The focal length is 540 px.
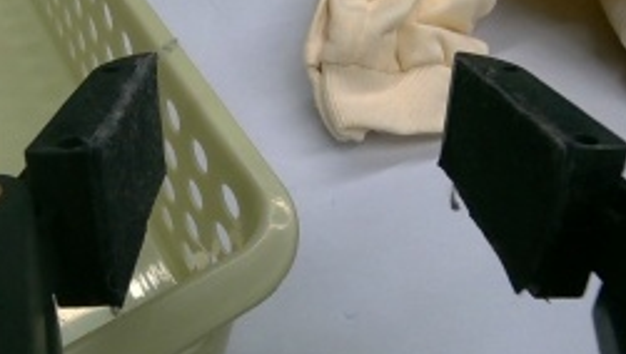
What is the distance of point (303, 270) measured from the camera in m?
0.20

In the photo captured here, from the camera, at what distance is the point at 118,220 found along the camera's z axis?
0.08m

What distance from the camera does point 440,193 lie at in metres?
0.23

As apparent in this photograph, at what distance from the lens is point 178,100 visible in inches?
5.40

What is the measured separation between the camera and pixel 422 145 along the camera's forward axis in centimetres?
24.5

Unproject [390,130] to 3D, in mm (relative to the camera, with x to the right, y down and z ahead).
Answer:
(33, -20, 234)

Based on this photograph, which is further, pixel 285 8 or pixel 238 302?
pixel 285 8

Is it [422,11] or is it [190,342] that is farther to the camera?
[422,11]

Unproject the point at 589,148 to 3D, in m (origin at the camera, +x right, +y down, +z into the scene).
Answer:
(0.038, -0.004, 0.076)

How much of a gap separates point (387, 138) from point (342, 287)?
0.08 meters

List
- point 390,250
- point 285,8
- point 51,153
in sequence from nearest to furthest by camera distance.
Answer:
point 51,153
point 390,250
point 285,8

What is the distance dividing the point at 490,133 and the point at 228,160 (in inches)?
2.31

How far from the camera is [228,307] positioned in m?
0.10

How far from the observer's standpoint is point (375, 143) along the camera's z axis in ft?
0.80

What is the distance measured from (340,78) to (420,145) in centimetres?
4.7

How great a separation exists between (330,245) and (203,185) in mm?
77

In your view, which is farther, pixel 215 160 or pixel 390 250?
pixel 390 250

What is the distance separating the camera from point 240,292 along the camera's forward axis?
10.7cm

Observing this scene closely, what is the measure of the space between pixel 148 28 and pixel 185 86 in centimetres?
1.9

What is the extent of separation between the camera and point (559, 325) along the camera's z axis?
8.09 inches

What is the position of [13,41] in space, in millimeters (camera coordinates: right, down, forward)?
(-141, -64, 241)

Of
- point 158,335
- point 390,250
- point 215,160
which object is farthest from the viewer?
point 390,250

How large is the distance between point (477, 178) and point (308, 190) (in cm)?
12.3
